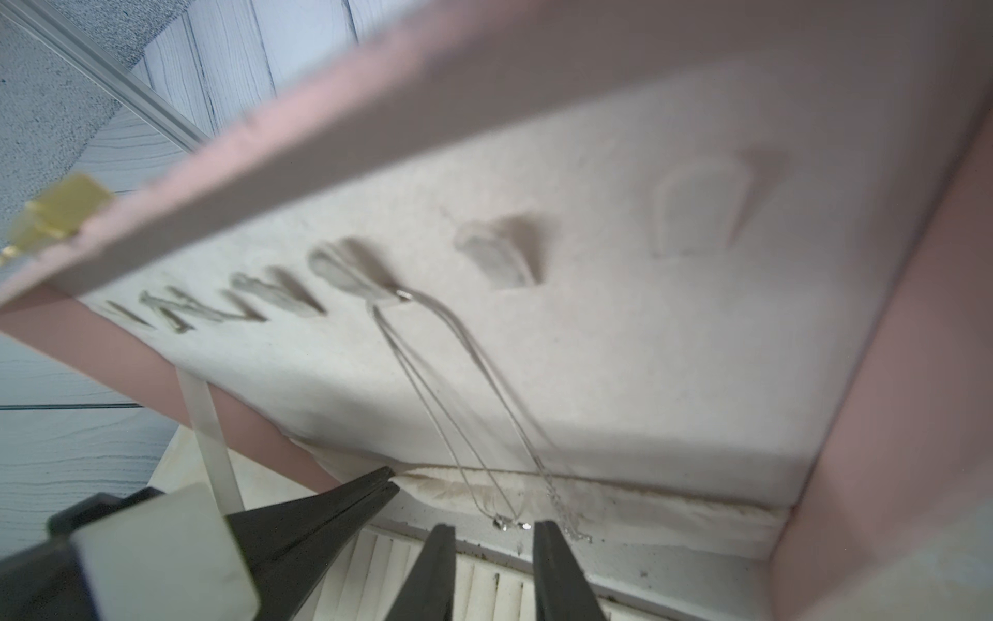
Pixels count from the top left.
**Question:** Shift the hand to face the hook located at <381, 294>: how much over and up or down?
**Answer:** Left by 0.023 metres, then up by 0.062 metres.

**Question:** how far left or right do the fingers have to go to be in line with the pendant located at <505, 521>
**Answer:** Right by 0.005 metres.

**Question:** What's the approach distance from the fingertips to the pendant located at <505, 521>?
**Answer:** 0.039 metres.

